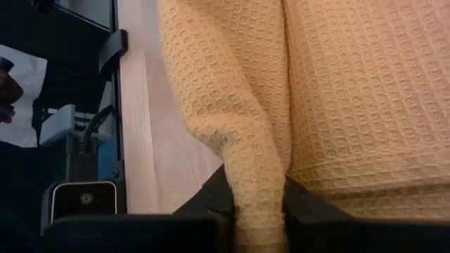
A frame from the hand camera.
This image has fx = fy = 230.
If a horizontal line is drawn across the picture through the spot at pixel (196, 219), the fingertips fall above it.
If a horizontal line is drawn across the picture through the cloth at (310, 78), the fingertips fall below it.
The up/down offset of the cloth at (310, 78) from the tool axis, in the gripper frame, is 4.0 cm up.
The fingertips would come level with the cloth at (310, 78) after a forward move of 1.1 cm.
